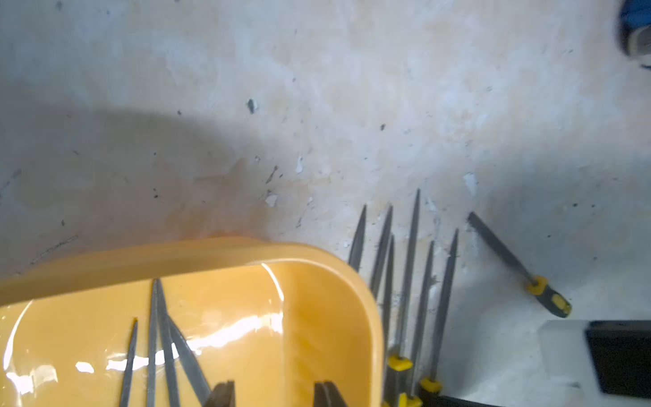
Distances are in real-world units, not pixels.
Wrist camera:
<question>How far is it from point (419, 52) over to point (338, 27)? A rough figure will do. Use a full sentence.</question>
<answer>The vector from point (419, 52) to point (338, 27) has a length of 0.06 metres.</answer>
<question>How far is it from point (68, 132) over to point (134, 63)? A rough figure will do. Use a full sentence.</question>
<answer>The vector from point (68, 132) to point (134, 63) has a length of 0.04 metres.</answer>
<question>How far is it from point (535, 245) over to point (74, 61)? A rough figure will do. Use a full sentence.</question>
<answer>The vector from point (535, 245) to point (74, 61) has a length of 0.36 metres.</answer>
